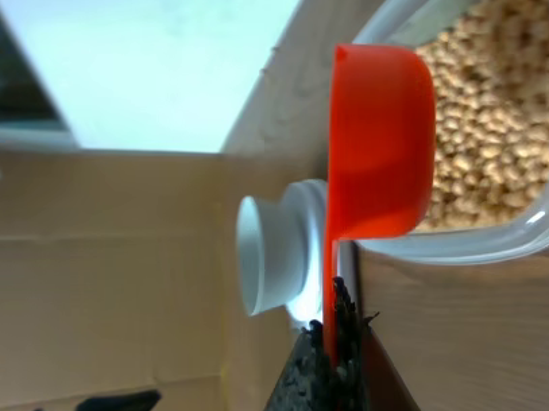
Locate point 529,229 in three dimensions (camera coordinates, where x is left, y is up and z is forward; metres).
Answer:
(-0.077, -0.007, 0.124)

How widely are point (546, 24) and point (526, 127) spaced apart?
0.035m

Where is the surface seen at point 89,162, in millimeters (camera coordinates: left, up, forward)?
(467, 110, 1179)

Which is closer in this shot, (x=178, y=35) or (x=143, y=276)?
(x=178, y=35)

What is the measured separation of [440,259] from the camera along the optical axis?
6.62 inches

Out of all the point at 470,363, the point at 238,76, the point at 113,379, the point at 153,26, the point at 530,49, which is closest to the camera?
the point at 530,49

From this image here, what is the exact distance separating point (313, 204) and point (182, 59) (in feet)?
1.370

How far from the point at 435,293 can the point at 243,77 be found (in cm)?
58.2

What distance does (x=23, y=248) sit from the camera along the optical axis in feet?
3.667

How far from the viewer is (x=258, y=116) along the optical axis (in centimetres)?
77.4

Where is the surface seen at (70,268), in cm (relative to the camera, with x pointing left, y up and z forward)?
(49.5, -15.6, 113.4)

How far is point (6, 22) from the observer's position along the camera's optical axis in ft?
2.035

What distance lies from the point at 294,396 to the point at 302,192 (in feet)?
1.188

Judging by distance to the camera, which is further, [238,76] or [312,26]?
[238,76]

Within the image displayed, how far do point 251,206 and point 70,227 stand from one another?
0.841 metres

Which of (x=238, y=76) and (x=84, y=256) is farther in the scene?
(x=84, y=256)

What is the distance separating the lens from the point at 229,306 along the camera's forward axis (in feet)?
3.577

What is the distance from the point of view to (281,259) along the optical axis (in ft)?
1.311

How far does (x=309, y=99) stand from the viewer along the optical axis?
1.690 ft

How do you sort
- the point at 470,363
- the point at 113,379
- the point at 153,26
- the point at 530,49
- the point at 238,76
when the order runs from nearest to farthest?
1. the point at 530,49
2. the point at 470,363
3. the point at 153,26
4. the point at 238,76
5. the point at 113,379

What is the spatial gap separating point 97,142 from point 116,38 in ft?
1.745

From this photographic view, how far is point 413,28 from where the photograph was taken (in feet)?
0.660

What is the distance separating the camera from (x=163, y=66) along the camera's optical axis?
733 mm
